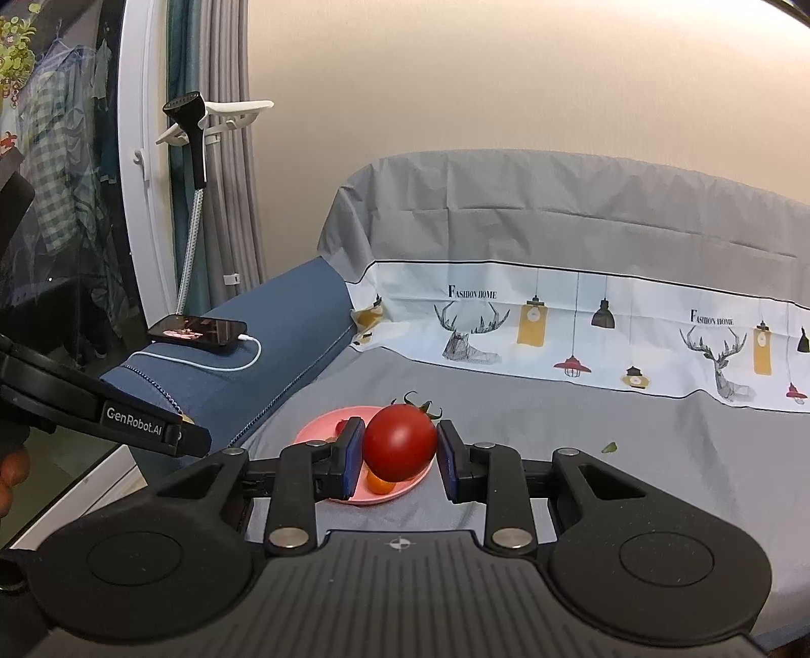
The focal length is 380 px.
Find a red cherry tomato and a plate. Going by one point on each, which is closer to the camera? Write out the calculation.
Red cherry tomato: at (400, 439), depth ≈ 12.8 cm
Plate: at (322, 428), depth ≈ 56.6 cm
Depths: 12.8 < 56.6
Closer to the camera: red cherry tomato
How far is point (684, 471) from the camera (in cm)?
42.7
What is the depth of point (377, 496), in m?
0.452
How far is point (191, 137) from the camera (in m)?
0.765
